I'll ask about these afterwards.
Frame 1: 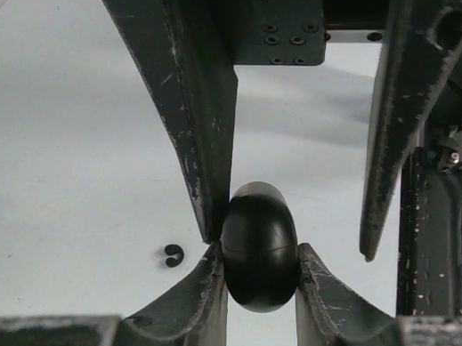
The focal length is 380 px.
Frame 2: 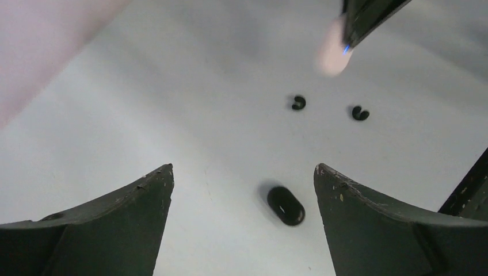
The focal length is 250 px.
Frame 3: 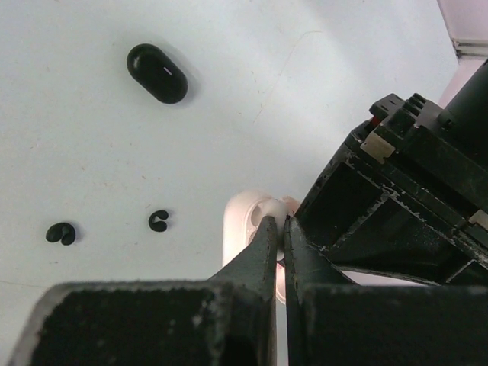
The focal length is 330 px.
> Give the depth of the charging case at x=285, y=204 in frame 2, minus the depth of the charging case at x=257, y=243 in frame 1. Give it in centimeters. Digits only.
25.7
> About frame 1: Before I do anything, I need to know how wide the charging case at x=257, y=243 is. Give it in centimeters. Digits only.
2.3
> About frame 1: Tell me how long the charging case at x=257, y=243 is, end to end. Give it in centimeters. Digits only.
4.4
